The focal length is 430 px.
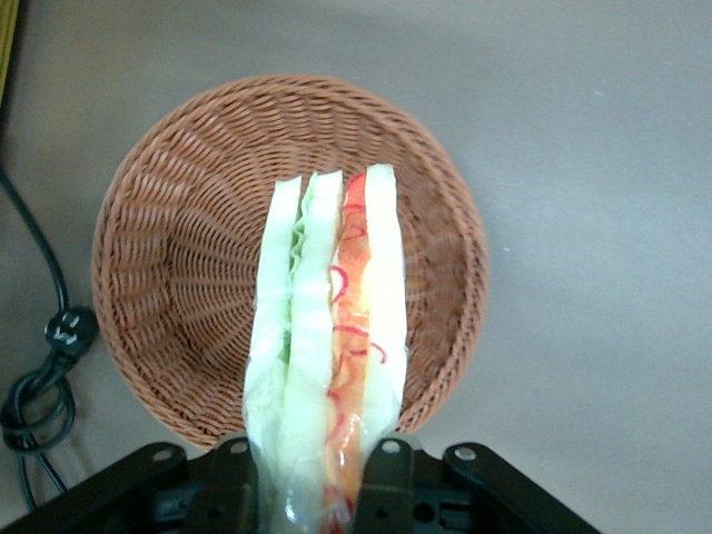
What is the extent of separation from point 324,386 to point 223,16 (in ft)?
1.140

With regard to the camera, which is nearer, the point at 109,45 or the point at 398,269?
the point at 398,269

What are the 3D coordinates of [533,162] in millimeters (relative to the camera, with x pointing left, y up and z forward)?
(-141, 89, 347)

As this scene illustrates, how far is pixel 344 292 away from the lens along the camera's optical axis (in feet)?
0.459

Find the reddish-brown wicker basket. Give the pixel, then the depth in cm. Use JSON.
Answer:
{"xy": [167, 289], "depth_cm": 36.4}

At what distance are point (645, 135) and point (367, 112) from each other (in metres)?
0.226

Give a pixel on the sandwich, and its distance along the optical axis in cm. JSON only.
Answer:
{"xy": [329, 334], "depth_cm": 13.1}

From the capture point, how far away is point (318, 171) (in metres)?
0.339

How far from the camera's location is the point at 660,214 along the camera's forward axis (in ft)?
1.133

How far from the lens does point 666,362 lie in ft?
1.175

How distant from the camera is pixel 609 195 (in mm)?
346

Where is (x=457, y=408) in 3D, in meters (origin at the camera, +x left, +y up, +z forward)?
(-0.086, -0.118, 0.373)

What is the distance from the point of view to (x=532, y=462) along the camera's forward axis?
37.5cm

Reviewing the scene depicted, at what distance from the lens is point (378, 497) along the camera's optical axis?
0.089m

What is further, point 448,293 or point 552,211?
point 552,211

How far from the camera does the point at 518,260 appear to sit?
356 mm

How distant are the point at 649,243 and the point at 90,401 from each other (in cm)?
50.5

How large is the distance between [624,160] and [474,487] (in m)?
0.334

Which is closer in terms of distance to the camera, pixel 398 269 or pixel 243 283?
pixel 398 269
